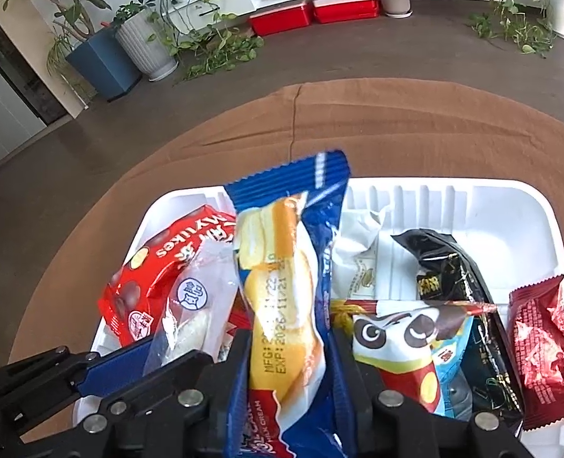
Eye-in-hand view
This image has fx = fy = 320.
[INFO] camera depth of point (395, 68): 1.161 metres
[INFO] measured distance point (196, 416) to point (55, 102): 3.239 metres
[INFO] lens-to-point (375, 18) distance: 1.519 metres
[INFO] point (470, 163)/point (372, 131) closer to camera: Point (470, 163)
[INFO] distance from camera to point (196, 416): 0.065 metres
[INFO] point (470, 163) to point (372, 131) dist: 0.084 metres
[INFO] 3D distance between point (395, 68) and point (456, 322): 1.335 metres
[INFO] lens-to-point (456, 322) distance: 0.101 metres
